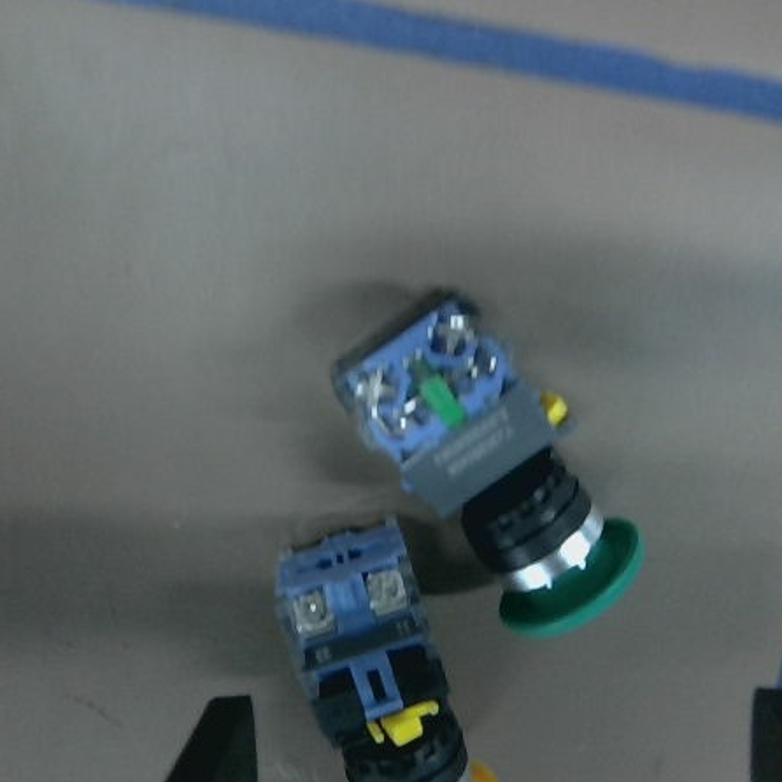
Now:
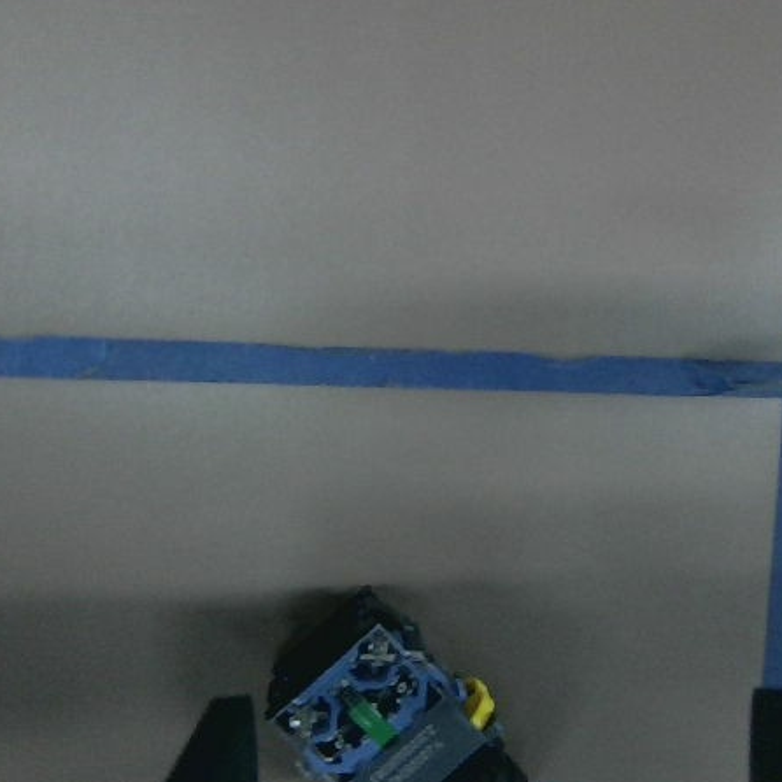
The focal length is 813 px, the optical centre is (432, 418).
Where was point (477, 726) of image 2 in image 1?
[551, 420]
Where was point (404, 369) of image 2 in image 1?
[508, 48]
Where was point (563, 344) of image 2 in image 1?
[682, 46]
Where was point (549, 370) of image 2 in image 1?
[663, 74]
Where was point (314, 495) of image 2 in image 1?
[398, 178]
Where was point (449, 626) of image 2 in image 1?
[521, 344]
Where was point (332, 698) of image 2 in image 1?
[403, 369]
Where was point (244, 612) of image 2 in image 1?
[312, 297]
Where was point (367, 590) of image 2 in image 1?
[442, 290]
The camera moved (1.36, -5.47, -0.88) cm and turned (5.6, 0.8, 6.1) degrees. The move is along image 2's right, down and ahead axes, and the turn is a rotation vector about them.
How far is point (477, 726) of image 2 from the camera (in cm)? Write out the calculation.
Same point in image 1: (551, 420)
Lens distortion: small
Without the rotation = (551, 420) rotated by (-5.6, -0.8, -6.1) degrees = (544, 487)
Shift in y = 487 - 726 = -239 px
Pixels from centre = 487 - 418 = 69 px
Depth = (focal length * move down - pixels from centre * move ahead) / shift = (813 * (-5.47) - 69 * (-0.88)) / (-239) = (-4447.11 - (-60.72)) / (-239) = -4386.39 / (-239) = 18.4 cm
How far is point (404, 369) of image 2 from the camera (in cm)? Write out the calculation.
Same point in image 1: (508, 48)
Lens distortion: small
Without the rotation = (508, 48) rotated by (-5.6, -0.8, -6.1) degrees = (460, 135)
Shift in y = 135 - 369 = -234 px
Pixels from centre = 135 - 418 = -283 px
Depth = (focal length * move down - pixels from centre * move ahead) / shift = (813 * (-5.47) - (-283) * (-0.88)) / (-234) = (-4447.11 - 249.04) / (-234) = -4696.15 / (-234) = 20.1 cm
